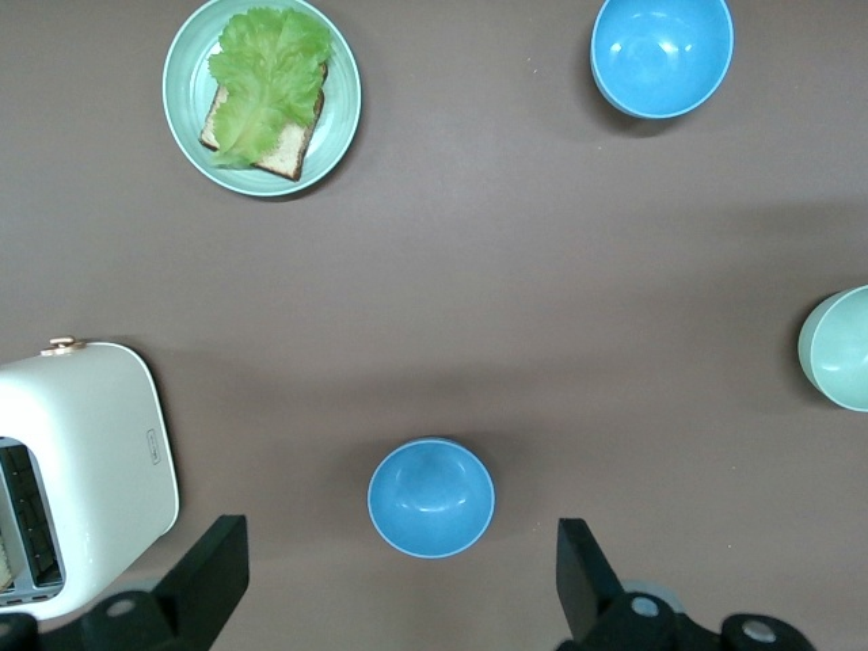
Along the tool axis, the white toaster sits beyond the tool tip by twenty-eight centimetres.
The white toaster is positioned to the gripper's left.
